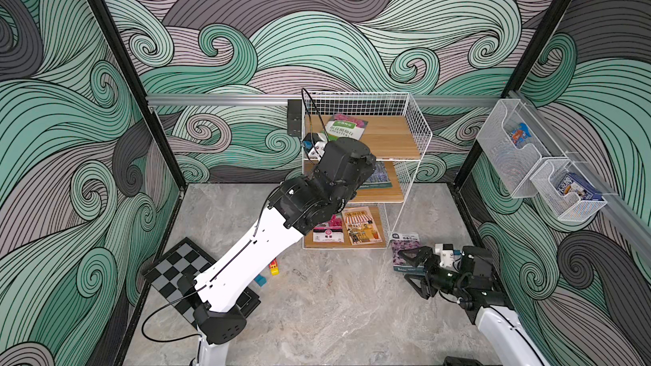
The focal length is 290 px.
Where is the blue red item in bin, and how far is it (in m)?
(520, 134), 0.844 m
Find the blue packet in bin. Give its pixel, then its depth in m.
(570, 183), 0.681 m
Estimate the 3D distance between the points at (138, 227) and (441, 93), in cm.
110.9
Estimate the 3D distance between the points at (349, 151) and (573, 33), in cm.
77.9
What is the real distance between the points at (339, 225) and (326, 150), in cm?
65.7
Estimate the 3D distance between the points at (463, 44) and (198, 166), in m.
1.035
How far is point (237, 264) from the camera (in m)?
0.443
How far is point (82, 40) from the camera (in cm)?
73.5
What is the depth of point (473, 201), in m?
1.178
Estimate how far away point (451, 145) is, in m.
1.142
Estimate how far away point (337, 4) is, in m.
0.780
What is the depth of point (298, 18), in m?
0.815
